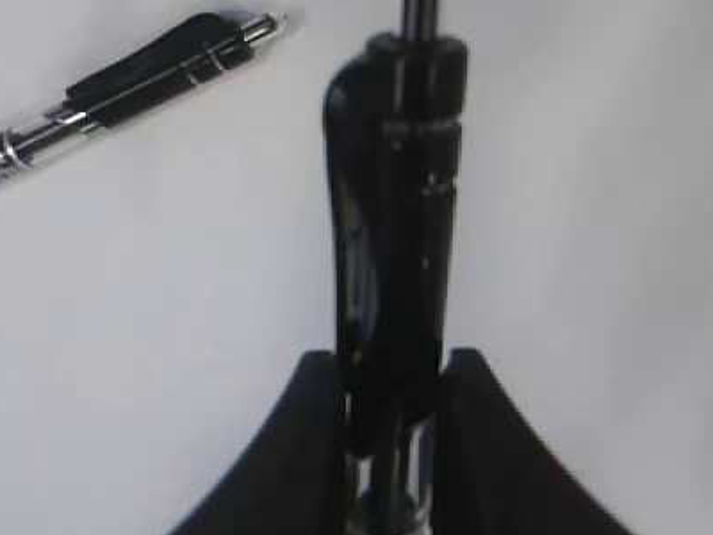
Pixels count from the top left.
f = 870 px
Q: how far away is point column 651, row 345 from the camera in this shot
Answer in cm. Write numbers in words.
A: twenty-three centimetres
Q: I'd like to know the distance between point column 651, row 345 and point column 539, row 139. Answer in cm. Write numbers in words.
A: six centimetres
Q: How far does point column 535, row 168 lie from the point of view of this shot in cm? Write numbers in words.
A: twenty-two centimetres
